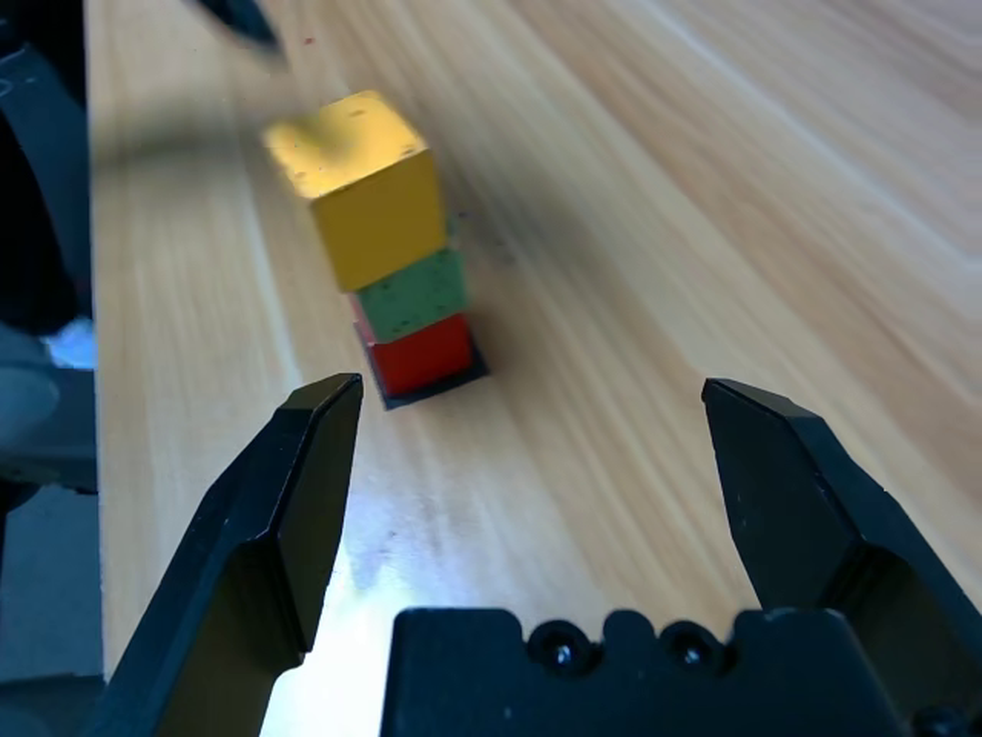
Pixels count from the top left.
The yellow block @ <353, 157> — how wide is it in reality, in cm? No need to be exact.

4 centimetres

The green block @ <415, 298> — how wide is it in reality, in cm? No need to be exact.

4 centimetres

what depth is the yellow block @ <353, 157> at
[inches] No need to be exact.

7 inches

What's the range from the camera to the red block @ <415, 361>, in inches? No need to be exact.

10 inches

